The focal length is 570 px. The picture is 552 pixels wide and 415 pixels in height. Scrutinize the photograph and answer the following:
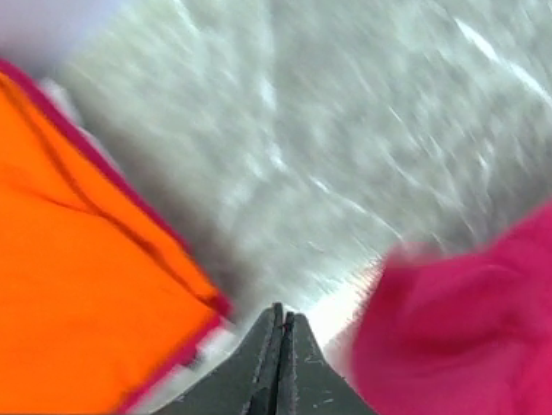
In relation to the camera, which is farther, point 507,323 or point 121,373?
point 507,323

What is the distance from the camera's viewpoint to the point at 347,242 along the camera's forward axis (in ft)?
1.168

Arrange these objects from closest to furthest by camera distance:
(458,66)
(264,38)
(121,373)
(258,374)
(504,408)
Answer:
1. (258,374)
2. (121,373)
3. (504,408)
4. (458,66)
5. (264,38)

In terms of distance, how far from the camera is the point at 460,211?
0.343 m

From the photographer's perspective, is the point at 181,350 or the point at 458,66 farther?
the point at 458,66

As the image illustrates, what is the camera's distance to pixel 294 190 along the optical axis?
0.367m

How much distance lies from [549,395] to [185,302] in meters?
0.219

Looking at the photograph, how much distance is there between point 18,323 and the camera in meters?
0.299

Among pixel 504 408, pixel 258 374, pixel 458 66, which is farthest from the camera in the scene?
pixel 458 66

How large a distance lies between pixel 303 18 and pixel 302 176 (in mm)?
103

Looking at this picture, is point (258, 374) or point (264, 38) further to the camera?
point (264, 38)

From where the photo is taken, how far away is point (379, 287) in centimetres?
34.7

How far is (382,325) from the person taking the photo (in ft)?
1.119

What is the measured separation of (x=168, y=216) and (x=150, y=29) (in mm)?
128

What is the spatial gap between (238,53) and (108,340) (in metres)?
0.202

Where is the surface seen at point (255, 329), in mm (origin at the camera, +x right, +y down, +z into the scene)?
(-5, 28, 127)

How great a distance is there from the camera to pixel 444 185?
34.7cm

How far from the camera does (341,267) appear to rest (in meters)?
0.355

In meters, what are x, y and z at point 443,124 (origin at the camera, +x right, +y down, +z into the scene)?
(0.104, -0.051, 0.352)

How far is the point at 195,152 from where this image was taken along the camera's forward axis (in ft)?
1.261

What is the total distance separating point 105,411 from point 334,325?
0.467 feet

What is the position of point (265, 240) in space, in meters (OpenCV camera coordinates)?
(-0.006, 0.022, 0.367)

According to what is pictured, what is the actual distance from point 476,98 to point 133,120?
0.224m
